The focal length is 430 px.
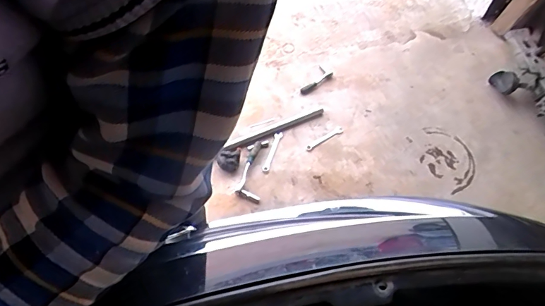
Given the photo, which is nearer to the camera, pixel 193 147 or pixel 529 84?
pixel 193 147

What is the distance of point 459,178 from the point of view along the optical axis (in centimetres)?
144.4

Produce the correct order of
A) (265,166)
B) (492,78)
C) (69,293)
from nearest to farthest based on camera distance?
1. (69,293)
2. (265,166)
3. (492,78)

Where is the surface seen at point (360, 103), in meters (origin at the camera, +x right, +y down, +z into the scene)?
(0.323, -0.183, 1.561)

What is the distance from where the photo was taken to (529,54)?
1771 mm

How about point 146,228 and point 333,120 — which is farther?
point 333,120

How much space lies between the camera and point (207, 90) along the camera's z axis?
25.0 centimetres

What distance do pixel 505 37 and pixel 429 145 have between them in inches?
26.42

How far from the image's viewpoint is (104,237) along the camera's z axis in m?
0.28

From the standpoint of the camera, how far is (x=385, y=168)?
1447 millimetres

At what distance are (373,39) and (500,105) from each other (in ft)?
1.86

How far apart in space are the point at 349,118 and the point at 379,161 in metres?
0.19

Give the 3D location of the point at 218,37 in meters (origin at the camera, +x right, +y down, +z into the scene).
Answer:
(-0.029, -0.063, 0.229)

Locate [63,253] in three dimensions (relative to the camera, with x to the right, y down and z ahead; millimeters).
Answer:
(-135, 65, 276)

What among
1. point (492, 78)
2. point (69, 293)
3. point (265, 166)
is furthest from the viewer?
point (492, 78)

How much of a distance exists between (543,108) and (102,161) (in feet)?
5.46

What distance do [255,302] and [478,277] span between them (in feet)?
0.84

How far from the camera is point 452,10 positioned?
1.89 meters

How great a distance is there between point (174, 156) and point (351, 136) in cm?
130.1

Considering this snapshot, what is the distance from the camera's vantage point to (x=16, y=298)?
0.889 feet

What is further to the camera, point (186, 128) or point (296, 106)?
point (296, 106)

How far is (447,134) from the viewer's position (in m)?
1.58

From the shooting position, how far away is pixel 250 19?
0.744 feet
